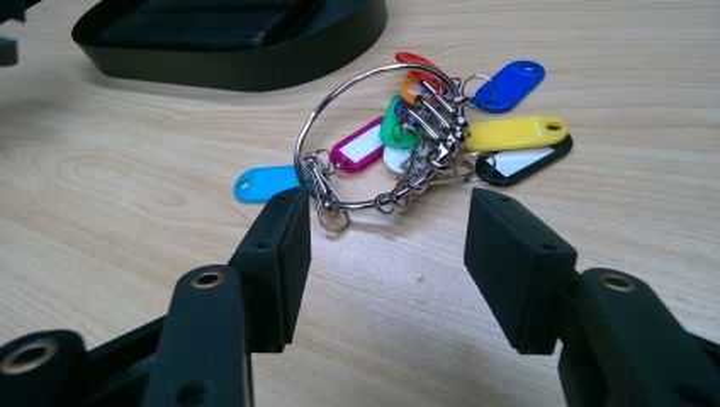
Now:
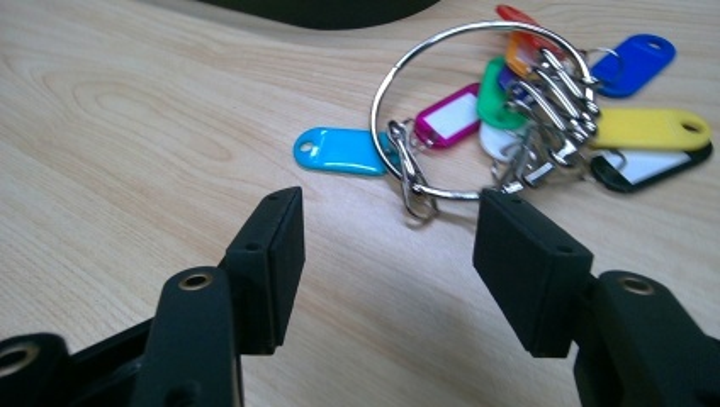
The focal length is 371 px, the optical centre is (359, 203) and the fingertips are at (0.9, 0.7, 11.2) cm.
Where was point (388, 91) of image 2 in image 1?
[310, 131]
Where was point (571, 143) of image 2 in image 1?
[445, 149]
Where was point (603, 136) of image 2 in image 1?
[483, 143]
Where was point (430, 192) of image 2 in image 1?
[340, 206]
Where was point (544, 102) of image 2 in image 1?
[422, 121]
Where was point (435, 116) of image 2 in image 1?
[349, 146]
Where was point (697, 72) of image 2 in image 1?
[563, 84]
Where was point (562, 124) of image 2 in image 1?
[437, 135]
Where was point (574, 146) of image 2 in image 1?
[447, 151]
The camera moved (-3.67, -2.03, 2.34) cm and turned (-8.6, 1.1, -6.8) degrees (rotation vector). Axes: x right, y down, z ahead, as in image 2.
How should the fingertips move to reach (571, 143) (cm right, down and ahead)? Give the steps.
Match in image 1: (445, 149)
Lens distortion: small
With the camera's turn undone = (445, 149) rotated by (8.6, -1.1, 6.8) degrees = (449, 102)
Disparity in x = 449 - 571 = -122 px
Pixels from centre = 449 - 359 = 90 px
Depth = (focal length * move right - pixels from centre * move ahead) / disparity = (371 * (-3.67) - 90 * 2.34) / (-122) = (-1361.57 - 210.6) / (-122) = -1572.17 / (-122) = 12.9 cm
Right of the camera = (x - centre x) * depth / focal length = (571 - 359) * 12.9 / 371 = 7.4 cm
Down from the camera = (y - centre y) * depth / focal length = (143 - 203) * 12.9 / 371 = -2.1 cm
From the fingertips = (right, down, depth) - fingertips = (7.4, -2.1, 12.9) - (0.9, 0.7, 11.2) = (6.5, -2.8, 1.7) cm
Would closing now pinch that exact spot? no
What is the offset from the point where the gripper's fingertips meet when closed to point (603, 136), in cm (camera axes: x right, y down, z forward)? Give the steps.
Match in image 1: (483, 143)
Lens distortion: small
With the camera's turn undone = (483, 143) rotated by (8.6, -1.1, 6.8) degrees = (489, 100)
Disparity in x = 489 - 603 = -114 px
Pixels from centre = 489 - 359 = 130 px
Depth = (focal length * move right - pixels from centre * move ahead) / disparity = (371 * (-3.67) - 130 * 2.34) / (-114) = (-1361.57 - 304.2) / (-114) = -1665.77 / (-114) = 14.6 cm
Right of the camera = (x - centre x) * depth / focal length = (603 - 359) * 14.6 / 371 = 9.6 cm
Down from the camera = (y - centre y) * depth / focal length = (136 - 203) * 14.6 / 371 = -2.6 cm
From the fingertips = (right, down, depth) - fingertips = (9.6, -2.6, 14.6) - (0.9, 0.7, 11.2) = (8.7, -3.3, 3.4) cm
Would closing now pinch that exact spot? no
